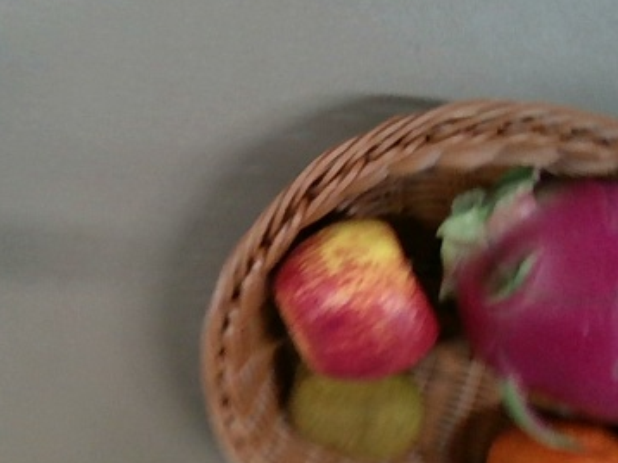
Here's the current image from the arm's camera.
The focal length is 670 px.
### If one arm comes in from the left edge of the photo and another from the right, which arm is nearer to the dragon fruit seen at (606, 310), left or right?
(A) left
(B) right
B

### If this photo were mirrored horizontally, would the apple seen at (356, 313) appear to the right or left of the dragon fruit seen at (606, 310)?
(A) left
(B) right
B

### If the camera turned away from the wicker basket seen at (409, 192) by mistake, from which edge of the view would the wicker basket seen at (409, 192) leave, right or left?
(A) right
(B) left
A

